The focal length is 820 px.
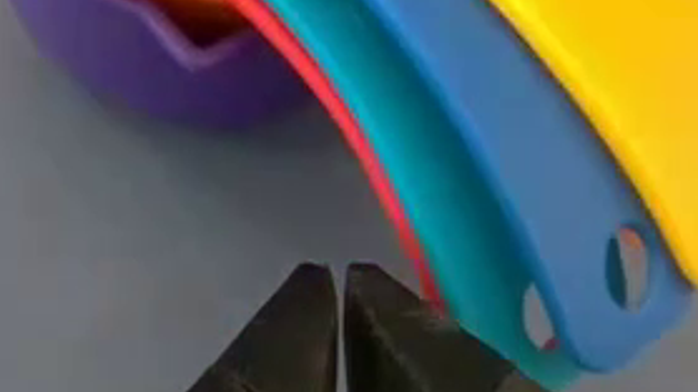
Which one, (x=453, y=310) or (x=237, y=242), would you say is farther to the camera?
(x=237, y=242)

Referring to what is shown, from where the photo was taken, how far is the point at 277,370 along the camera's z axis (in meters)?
0.074

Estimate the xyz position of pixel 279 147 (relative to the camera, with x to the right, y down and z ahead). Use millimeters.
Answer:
(-14, -10, 164)

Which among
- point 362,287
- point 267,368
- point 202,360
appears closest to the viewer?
point 267,368

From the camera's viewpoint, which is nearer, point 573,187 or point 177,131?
point 573,187

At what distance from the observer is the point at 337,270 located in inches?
6.33

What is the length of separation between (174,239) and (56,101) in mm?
35

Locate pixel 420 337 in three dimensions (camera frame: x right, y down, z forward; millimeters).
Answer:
(7, 14, 83)

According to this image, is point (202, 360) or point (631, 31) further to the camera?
point (202, 360)

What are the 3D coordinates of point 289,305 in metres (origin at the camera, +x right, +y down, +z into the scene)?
(-0.007, 0.012, 0.090)

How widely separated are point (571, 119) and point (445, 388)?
0.146 ft

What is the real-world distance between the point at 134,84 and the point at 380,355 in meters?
0.071

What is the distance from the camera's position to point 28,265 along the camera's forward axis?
143mm

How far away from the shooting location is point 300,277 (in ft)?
0.330

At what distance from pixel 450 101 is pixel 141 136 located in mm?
80

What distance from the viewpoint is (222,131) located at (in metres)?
0.161

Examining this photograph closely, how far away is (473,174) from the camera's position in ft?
0.337

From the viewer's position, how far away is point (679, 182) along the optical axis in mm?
109

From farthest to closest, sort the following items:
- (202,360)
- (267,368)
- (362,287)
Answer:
(202,360) → (362,287) → (267,368)

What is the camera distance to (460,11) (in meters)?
0.096

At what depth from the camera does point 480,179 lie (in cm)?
10.3

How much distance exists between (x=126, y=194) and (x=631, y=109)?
0.299ft
